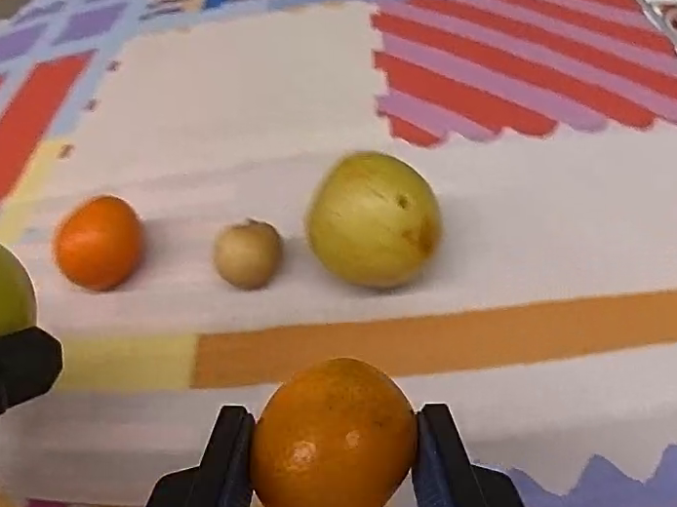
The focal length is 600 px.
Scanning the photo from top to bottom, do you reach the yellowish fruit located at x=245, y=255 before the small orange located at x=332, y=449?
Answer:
Yes.
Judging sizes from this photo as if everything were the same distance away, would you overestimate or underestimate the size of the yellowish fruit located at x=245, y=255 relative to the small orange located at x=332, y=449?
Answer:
Underestimate.
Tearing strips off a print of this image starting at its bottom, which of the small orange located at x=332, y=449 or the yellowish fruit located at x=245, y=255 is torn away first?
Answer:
The small orange.
